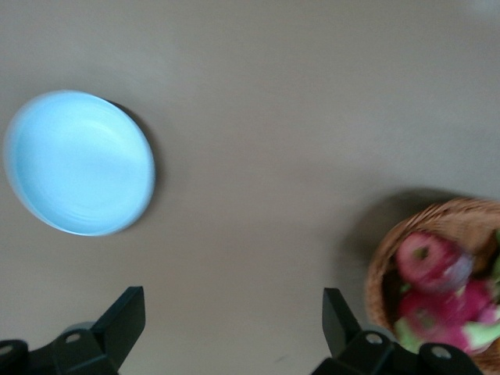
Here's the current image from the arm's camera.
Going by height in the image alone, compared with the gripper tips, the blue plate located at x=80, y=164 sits higher.
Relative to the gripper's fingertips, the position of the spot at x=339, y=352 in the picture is lower.
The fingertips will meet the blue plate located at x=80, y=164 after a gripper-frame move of 237 millimeters left, 76 millimeters up and 276 millimeters forward.
